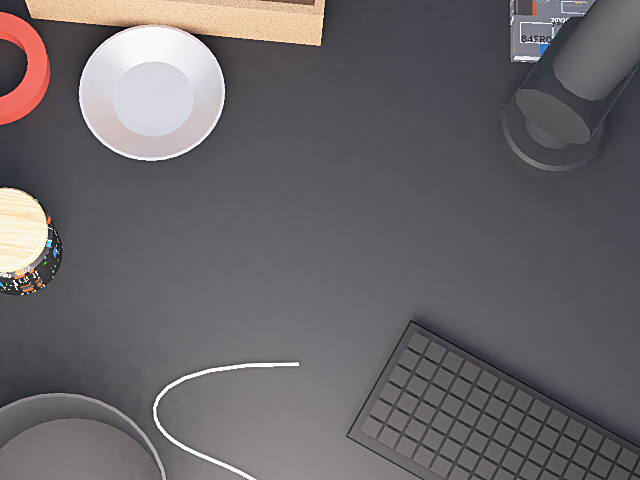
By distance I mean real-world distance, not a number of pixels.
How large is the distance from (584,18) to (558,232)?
29.4 cm

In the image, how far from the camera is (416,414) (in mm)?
1411

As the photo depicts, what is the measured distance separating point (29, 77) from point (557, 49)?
52.6 centimetres

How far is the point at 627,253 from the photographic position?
148.0cm

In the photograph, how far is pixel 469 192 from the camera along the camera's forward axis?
1490 mm

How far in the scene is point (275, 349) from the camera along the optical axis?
1.439m

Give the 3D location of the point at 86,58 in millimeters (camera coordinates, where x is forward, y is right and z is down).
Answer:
(1512, -240, -187)

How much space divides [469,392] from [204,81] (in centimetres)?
41.2

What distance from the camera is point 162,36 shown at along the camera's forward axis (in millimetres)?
1503

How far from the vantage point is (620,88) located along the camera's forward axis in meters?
1.362

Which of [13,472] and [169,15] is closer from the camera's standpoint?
[13,472]

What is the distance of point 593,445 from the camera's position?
4.624 ft

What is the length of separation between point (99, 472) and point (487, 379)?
1.253 ft

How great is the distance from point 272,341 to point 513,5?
433 millimetres

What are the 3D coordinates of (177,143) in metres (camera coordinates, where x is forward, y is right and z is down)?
(1.476, -0.143, -0.097)

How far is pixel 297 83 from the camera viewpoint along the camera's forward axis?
4.968ft

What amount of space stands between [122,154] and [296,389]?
11.42 inches

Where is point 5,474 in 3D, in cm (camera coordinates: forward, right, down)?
(139.3, -29.8, 22.2)

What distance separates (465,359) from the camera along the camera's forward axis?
1430 millimetres
